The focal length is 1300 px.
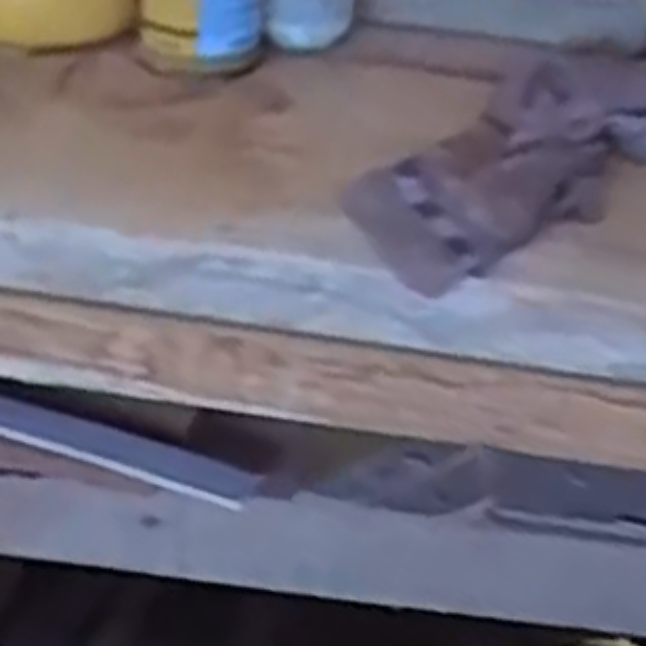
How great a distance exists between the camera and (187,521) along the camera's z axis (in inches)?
33.98

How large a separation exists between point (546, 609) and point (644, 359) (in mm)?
281

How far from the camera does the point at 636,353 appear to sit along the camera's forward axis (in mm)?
664

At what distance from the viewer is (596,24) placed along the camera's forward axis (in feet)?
3.148

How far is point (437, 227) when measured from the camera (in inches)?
27.32

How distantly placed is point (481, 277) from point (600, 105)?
198mm

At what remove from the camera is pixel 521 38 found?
947 mm

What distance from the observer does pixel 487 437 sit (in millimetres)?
699

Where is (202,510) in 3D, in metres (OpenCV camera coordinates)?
(-0.081, 0.126, 0.860)

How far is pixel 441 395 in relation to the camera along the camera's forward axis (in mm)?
684

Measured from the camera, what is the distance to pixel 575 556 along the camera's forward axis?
0.864m

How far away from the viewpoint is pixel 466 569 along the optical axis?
876 millimetres

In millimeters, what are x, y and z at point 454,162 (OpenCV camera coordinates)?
(74, -91, 750)

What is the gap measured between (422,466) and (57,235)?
31.4cm

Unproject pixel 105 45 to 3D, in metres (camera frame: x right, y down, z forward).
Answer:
(-0.144, -0.183, 0.860)
